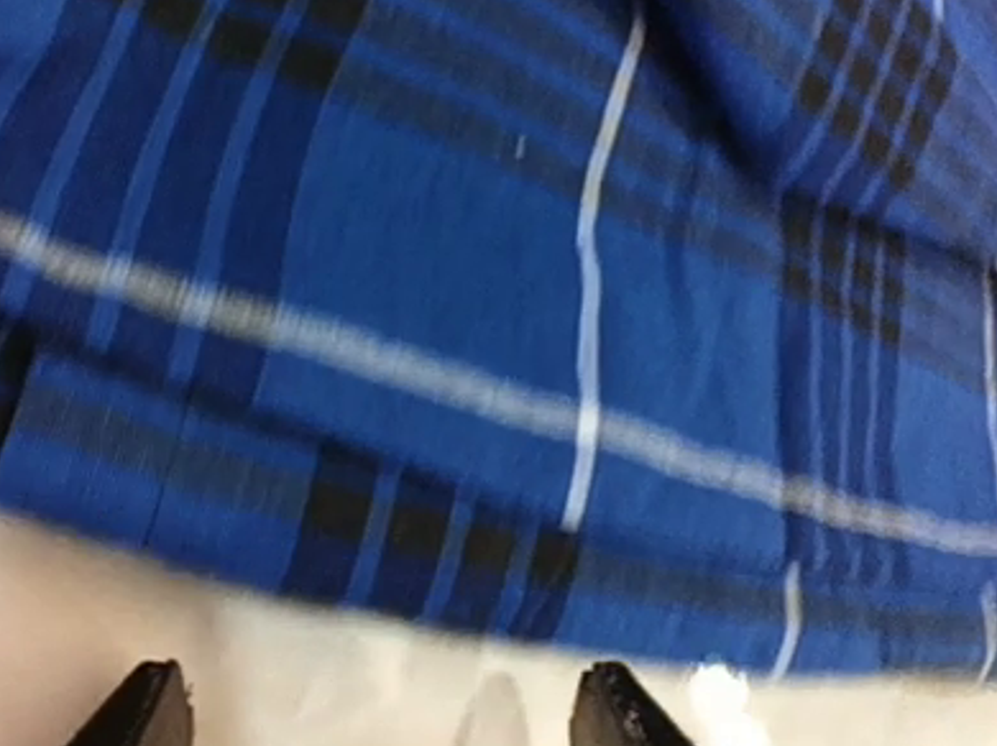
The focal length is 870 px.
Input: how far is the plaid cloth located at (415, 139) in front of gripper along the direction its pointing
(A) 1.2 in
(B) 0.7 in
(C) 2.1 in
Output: C
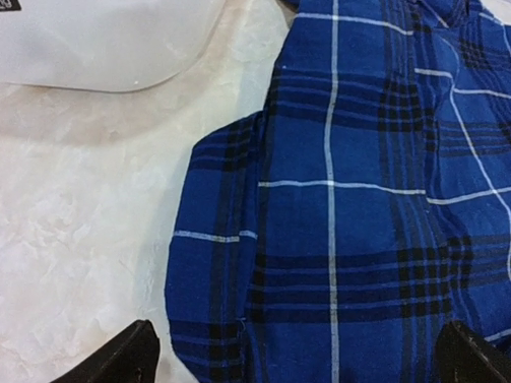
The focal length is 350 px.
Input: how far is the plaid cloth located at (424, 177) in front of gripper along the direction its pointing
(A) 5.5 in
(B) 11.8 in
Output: A
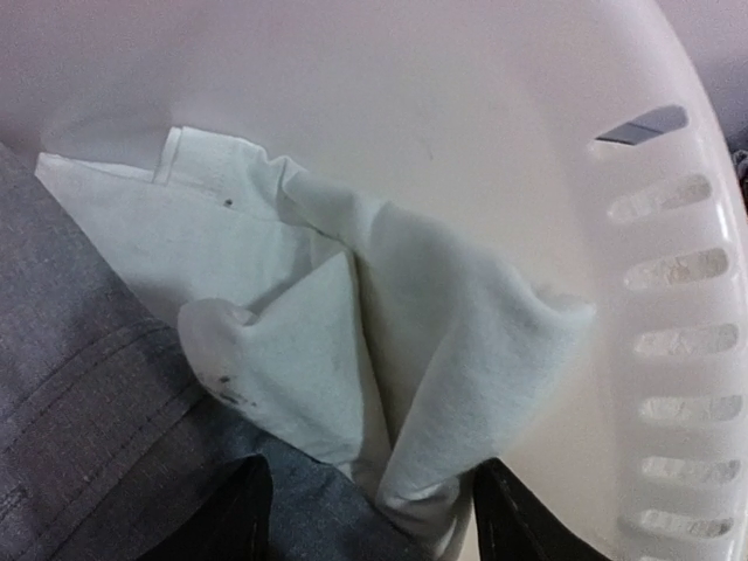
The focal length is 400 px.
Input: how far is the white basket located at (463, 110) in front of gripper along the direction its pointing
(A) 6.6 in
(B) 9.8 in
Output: A
